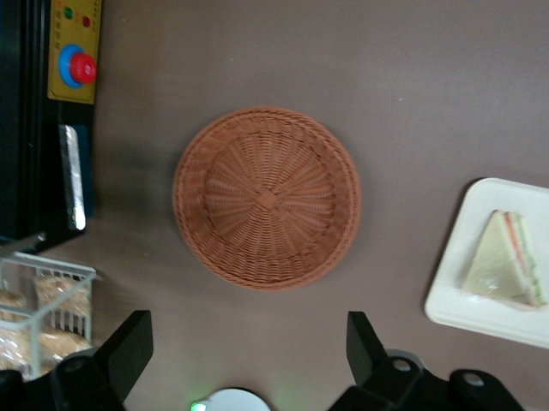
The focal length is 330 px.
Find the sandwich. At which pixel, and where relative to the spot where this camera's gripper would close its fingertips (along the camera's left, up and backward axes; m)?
(507, 261), offset (-0.393, -0.033, -0.383)

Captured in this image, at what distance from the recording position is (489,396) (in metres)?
0.089

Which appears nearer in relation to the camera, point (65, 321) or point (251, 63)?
point (251, 63)

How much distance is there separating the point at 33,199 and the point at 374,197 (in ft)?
1.673

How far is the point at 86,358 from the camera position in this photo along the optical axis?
0.358ft

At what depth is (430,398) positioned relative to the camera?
0.097 meters

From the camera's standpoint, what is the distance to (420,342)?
60.7 cm

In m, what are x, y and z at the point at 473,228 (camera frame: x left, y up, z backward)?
(-0.319, -0.030, -0.538)

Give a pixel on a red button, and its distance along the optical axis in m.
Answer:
(81, 67), 0.467 m

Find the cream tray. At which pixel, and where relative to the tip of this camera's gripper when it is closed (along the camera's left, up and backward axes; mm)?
(479, 299), offset (-362, -102, -406)

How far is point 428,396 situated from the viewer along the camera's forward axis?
98 millimetres

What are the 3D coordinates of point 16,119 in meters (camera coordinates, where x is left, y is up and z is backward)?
(0.331, 0.115, -0.421)

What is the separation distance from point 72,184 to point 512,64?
665mm

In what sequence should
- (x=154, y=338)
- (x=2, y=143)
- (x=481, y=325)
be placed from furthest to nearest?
(x=154, y=338) > (x=481, y=325) > (x=2, y=143)

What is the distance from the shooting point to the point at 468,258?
552mm

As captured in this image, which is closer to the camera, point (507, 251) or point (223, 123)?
point (223, 123)

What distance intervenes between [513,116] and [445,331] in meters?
0.376

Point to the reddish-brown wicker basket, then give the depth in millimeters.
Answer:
(267,199), 559 millimeters

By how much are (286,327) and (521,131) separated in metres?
0.506

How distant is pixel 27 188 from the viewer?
1.500 ft

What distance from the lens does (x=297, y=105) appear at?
52.1 centimetres
